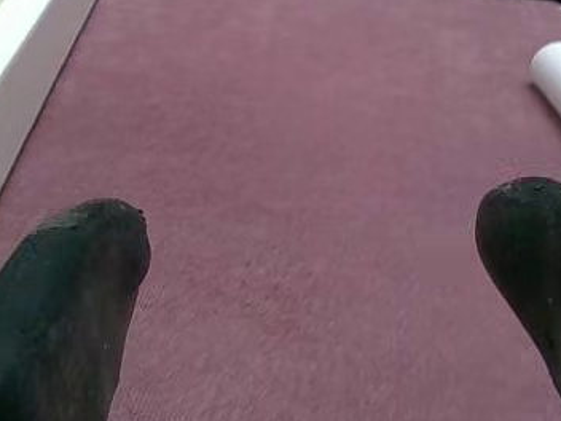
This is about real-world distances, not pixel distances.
Question: If I drew a straight line from the point at 482,62 to the point at 416,396, how long would it be?
Answer: 27.6 cm.

Question: Does the point at 558,142 lie beyond 78 cm of the camera? (yes/no)
Answer: No.

Question: How far would I have to move to get from the point at 149,337 to the point at 109,0 in a straight line?
Answer: 30.1 cm.

Question: Would you say the point at 123,321 or the point at 416,396 is farther from the camera?
Answer: The point at 416,396.

Question: What depth would a depth sensor at the camera report for the point at 482,62?
Answer: 40.1 cm.

Question: Depth reading at the point at 149,337?
Answer: 19.1 cm.

